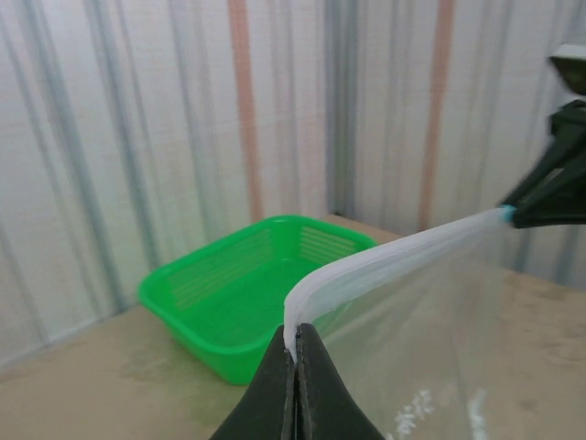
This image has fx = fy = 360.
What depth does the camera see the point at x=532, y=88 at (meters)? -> 0.652 meters
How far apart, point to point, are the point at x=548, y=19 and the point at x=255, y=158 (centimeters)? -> 60.3 centimeters
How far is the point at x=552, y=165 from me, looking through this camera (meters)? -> 0.238 meters
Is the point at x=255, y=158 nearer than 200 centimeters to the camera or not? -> yes
